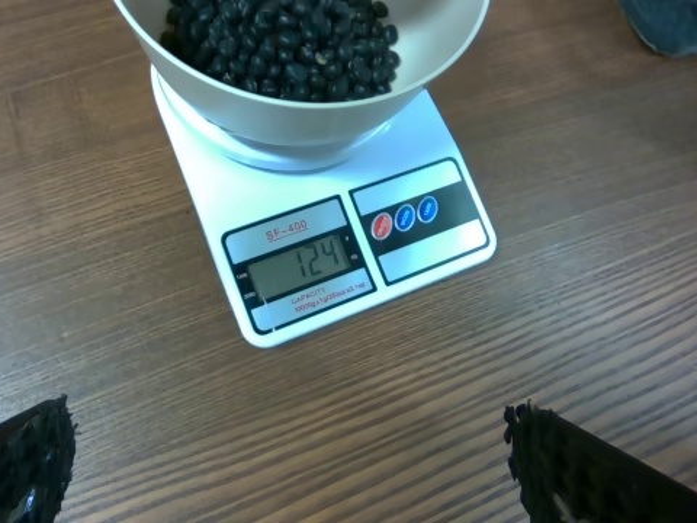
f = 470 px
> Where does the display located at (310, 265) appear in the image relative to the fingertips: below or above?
Above.
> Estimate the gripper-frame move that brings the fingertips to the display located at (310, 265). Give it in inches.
Right: 0.1 inches, then down: 1.5 inches, then forward: 5.9 inches.
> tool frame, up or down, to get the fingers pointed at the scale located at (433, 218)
Down.
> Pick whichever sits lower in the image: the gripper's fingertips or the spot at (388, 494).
The spot at (388, 494).
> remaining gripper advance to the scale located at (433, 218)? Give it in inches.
Approx. 6.9 inches.
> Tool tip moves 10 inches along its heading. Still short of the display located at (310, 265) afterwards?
No.
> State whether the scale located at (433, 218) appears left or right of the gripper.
Right.
